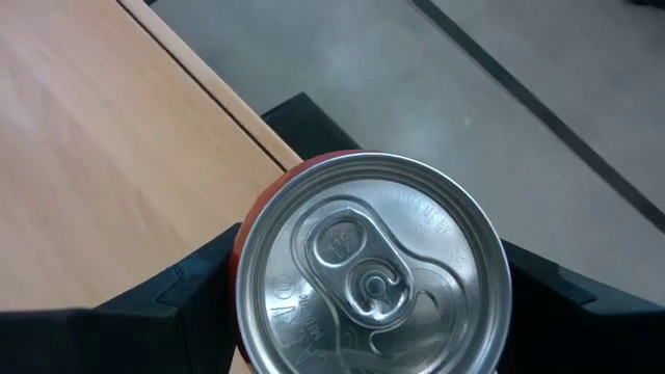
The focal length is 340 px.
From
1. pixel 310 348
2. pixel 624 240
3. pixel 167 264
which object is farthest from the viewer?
pixel 624 240

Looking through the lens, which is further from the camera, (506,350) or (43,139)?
(43,139)

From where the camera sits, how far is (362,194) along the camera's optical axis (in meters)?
0.069

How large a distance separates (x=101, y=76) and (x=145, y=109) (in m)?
0.043

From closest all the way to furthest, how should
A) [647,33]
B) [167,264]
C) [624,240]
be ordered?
[167,264], [624,240], [647,33]

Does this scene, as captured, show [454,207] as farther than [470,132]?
No

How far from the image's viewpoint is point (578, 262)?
4.073 ft

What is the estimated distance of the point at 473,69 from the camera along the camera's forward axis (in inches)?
56.00

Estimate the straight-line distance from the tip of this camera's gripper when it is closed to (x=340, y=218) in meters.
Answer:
0.045

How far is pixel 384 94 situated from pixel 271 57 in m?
0.478

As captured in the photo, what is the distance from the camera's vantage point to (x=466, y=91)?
1390 millimetres

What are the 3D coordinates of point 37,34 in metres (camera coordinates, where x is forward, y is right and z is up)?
(0.247, -0.216, 0.110)

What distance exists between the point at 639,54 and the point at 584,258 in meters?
1.021

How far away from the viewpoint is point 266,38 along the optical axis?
4.510 feet

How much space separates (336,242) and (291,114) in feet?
2.554

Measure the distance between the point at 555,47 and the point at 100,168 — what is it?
183.5 centimetres

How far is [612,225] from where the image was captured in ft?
4.255

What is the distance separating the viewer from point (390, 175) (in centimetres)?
7.0

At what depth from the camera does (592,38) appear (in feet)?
5.016

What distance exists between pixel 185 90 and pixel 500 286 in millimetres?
243

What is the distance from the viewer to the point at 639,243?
4.227ft

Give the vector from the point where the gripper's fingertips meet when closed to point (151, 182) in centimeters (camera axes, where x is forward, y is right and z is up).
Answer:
(11.7, -13.1, 2.0)

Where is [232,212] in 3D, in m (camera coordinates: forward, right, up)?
(0.225, -0.065, -0.019)

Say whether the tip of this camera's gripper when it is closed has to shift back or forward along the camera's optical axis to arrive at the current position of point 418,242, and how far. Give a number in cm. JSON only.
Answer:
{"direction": "back", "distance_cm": 4.3}

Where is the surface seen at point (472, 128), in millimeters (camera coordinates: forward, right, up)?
(1348, 571, 223)

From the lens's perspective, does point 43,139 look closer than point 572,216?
Yes

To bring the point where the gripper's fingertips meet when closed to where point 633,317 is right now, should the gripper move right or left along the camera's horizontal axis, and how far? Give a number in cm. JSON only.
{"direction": "right", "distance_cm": 3.7}
